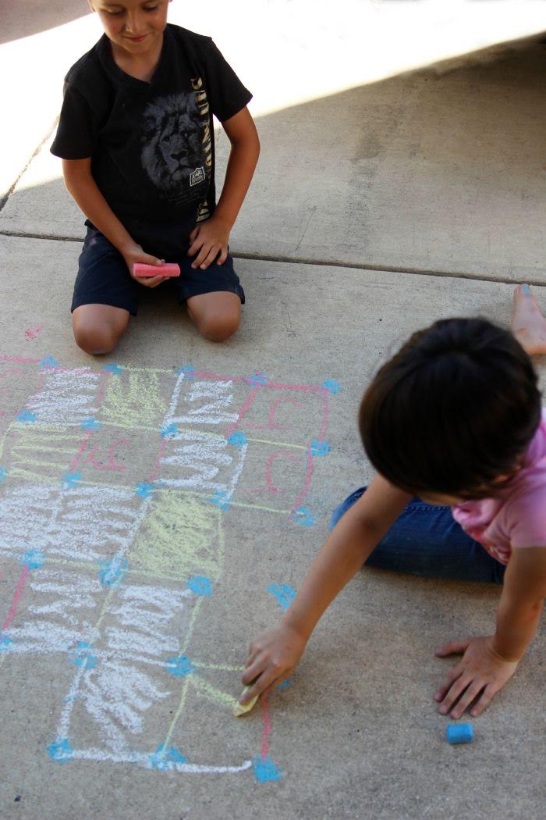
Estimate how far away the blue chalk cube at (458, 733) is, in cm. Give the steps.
Edge pixels: (445, 733), (473, 733)
Real size ≈ 5.0 cm
Size in the image = 473 - 445 = 28 px
Focal length ≈ 840 px
Depth = focal length × real size / size in the image = 840 × 5.0 / 28 = 150.0 cm
